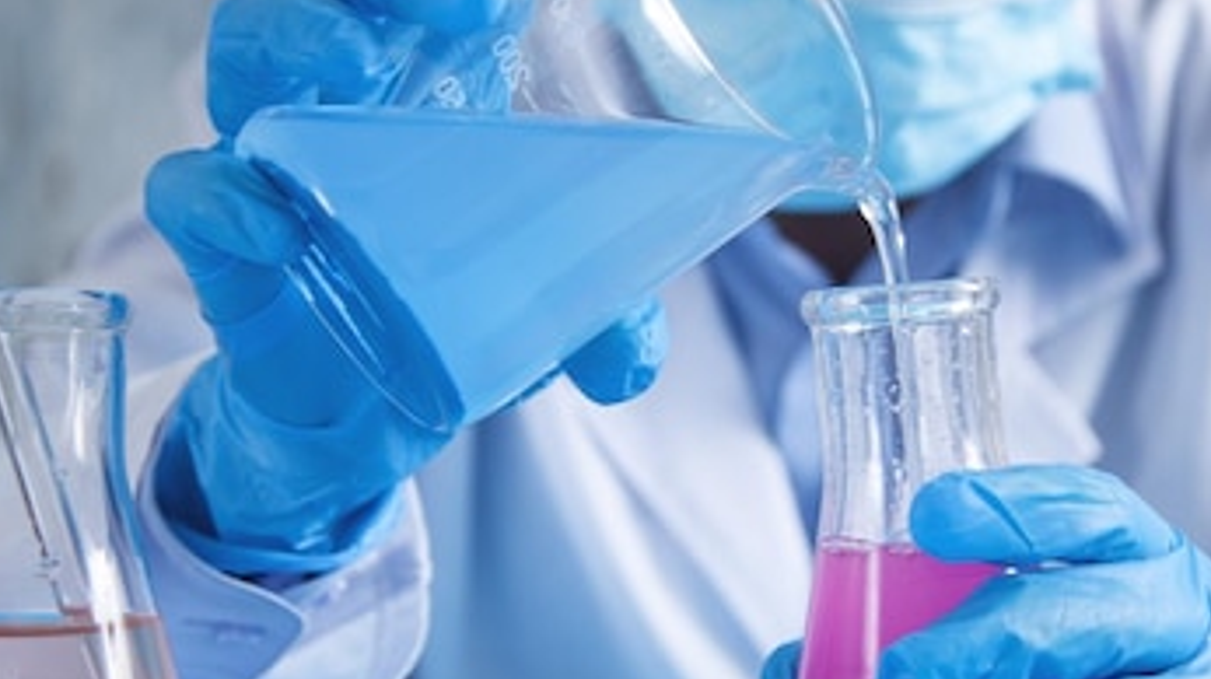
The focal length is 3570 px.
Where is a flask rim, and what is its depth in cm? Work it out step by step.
Location: (897, 302)
Edge pixels: (799, 309), (995, 295)
Size in the image = sqrt((995 - 799)^2 + (309 - 295)^2) = 196 px
Actual size ≈ 3.7 cm
Depth = focal length * actual size / size in the image = 3570 * 3.7 / 196 = 67.4 cm
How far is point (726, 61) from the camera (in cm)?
65.4
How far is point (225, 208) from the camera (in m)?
0.674
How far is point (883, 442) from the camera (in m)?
0.679
